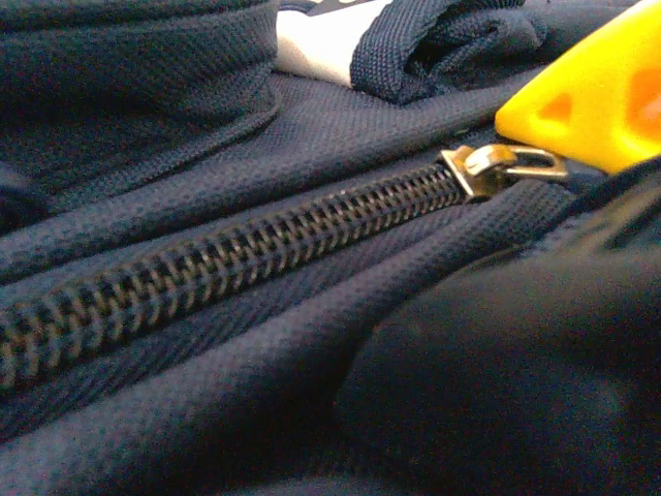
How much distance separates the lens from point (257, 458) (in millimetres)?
59
